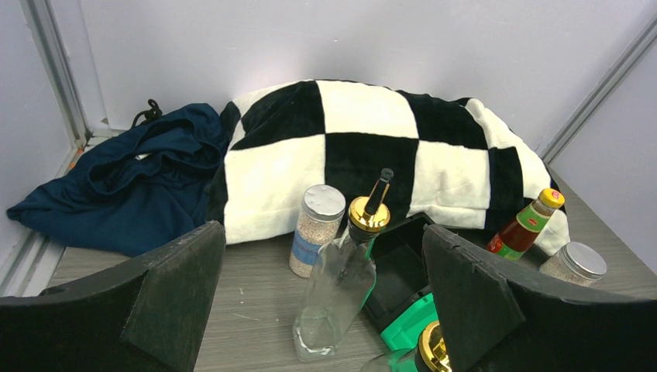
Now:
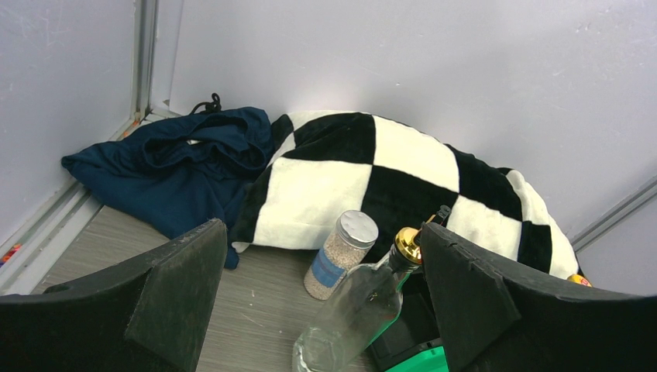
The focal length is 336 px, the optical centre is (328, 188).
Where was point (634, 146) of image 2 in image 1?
[585, 42]
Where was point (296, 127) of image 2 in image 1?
[242, 113]
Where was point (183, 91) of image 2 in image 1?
[118, 105]
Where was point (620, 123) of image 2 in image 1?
[567, 23]
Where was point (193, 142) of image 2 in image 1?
[142, 156]
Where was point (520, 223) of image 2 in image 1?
[486, 152]
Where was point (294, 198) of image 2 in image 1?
[256, 188]
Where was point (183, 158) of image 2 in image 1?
[135, 176]
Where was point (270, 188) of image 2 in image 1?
[229, 185]
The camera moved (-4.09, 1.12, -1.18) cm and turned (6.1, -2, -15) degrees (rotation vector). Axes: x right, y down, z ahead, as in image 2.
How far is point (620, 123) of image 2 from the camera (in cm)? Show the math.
Same point in image 1: (567, 23)
Lens distortion: small
Without the rotation = (567, 23) rotated by (-6.1, 2, 15) degrees = (606, 128)
Parallax in x = 606 − 620 = -14 px
Pixels from centre = 606 − 328 = 278 px
Depth = (focal length × move right − pixels from centre × move ahead) ÷ parallax = (336 × (-4.09) − 278 × (-1.18)) ÷ (-14) = (-1374.24 − (-328.04)) ÷ (-14) = -1046.2 ÷ (-14) = 74.7 cm
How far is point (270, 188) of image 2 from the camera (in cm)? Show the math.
Same point in image 1: (229, 185)
Lens distortion: small
Without the rotation = (229, 185) rotated by (-6.1, 2, 15) degrees = (241, 196)
Parallax in x = 241 − 270 = -29 px
Pixels from centre = 241 − 328 = -87 px
Depth = (focal length × move right − pixels from centre × move ahead) ÷ parallax = (336 × (-4.09) − (-87) × (-1.18)) ÷ (-29) = (-1374.24 − 102.66) ÷ (-29) = -1476.9 ÷ (-29) = 50.9 cm
